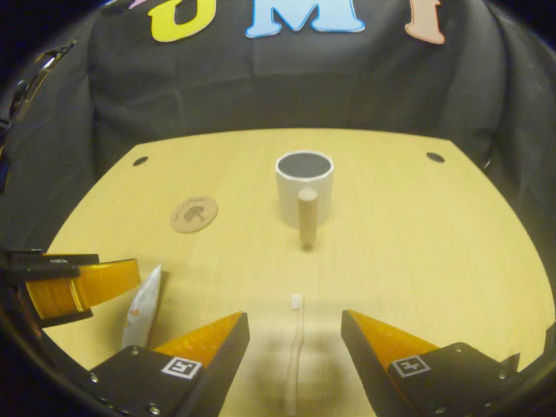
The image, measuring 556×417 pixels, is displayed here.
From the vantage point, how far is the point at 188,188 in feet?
1.370

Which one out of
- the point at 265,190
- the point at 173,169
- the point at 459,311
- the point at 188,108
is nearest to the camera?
the point at 459,311

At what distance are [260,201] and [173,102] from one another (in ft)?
2.087

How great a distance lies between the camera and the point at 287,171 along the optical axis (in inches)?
12.34

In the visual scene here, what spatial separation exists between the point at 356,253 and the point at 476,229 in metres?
0.244

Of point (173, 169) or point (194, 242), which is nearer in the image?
point (194, 242)

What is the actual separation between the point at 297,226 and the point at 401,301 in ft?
0.600

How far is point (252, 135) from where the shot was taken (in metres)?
0.612

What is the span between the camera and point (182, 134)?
29.12 inches

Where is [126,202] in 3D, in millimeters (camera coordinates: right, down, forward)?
(-334, -18, 396)

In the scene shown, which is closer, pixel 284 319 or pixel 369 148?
pixel 284 319

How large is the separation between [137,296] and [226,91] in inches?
27.26

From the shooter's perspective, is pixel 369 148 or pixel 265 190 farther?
pixel 369 148

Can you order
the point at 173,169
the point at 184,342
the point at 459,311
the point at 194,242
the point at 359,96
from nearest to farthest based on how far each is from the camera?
the point at 184,342 < the point at 459,311 < the point at 194,242 < the point at 173,169 < the point at 359,96

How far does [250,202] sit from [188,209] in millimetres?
111

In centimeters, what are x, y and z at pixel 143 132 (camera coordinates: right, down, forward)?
(-56.7, -35.6, 73.4)

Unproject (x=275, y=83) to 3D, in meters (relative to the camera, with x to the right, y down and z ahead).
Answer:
(-0.019, -0.440, 0.577)

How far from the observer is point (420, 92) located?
493 mm

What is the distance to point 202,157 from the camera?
1.730 ft

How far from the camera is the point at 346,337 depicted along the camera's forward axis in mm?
123

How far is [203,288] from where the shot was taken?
0.245 m

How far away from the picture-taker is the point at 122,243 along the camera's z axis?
0.996ft

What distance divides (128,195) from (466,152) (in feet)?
3.500
